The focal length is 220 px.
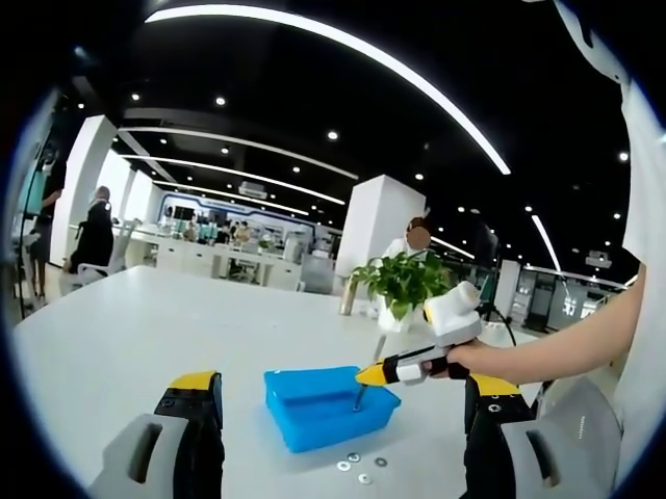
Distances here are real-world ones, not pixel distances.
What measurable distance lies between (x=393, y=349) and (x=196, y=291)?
72.4cm

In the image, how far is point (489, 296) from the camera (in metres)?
1.731

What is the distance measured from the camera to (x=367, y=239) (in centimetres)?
308.4

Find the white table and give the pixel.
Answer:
(114, 343)

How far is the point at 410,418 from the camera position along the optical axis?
0.972 ft

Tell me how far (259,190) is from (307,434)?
5.218 metres

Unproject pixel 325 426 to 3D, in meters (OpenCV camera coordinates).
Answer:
(-0.023, 0.173, 0.200)

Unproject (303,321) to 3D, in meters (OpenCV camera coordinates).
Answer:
(-0.141, 0.169, 0.711)

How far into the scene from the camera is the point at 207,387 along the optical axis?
0.078 meters

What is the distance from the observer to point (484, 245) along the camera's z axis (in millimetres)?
1703

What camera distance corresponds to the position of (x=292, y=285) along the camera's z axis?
2.636 metres

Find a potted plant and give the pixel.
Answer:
[401, 281]

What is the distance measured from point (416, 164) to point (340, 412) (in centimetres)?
317.2

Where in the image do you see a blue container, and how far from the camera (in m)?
[323,408], 0.292 m

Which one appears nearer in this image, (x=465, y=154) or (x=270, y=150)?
(x=465, y=154)

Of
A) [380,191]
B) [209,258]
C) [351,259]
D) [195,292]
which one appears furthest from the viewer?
[351,259]

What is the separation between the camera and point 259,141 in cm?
287.6

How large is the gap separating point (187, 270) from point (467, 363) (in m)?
2.635

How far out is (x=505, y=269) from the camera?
15.509ft

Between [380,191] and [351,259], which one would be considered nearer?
[380,191]
